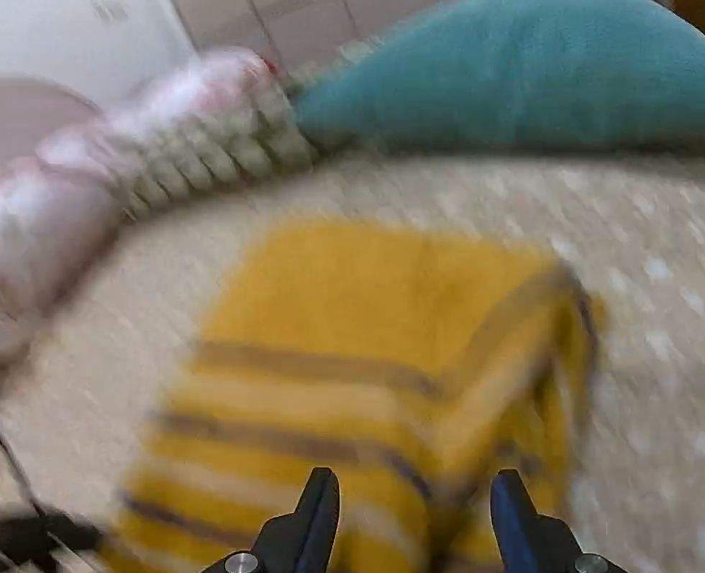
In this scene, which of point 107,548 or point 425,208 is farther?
point 425,208

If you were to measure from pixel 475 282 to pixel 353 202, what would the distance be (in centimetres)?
23.5

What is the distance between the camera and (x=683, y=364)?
172 millimetres

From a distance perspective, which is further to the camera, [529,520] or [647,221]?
[647,221]

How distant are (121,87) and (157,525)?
6.914ft

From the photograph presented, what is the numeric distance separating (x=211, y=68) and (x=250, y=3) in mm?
1150

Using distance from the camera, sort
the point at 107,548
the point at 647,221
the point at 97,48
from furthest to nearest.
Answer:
the point at 97,48, the point at 647,221, the point at 107,548

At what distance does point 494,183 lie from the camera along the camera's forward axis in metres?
0.321

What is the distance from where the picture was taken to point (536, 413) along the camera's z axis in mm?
152

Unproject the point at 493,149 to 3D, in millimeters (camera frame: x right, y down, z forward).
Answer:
(119, -124, 364)

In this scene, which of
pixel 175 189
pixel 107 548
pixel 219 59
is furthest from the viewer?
pixel 219 59

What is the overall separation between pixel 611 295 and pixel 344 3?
2.049 meters

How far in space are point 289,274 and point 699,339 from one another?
0.229 meters

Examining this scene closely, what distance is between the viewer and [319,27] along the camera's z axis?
1.879 meters

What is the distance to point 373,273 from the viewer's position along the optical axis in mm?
229

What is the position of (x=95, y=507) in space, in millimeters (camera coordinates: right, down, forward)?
(-202, 153, 263)

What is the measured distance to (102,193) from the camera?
2.143 ft

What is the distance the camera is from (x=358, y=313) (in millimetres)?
211

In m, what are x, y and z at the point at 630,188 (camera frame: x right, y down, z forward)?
(0.185, -0.075, 0.255)

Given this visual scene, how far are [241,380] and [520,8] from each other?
376mm

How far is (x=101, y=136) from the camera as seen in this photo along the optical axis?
683mm

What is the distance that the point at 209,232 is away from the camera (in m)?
0.518

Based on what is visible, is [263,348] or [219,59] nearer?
[263,348]
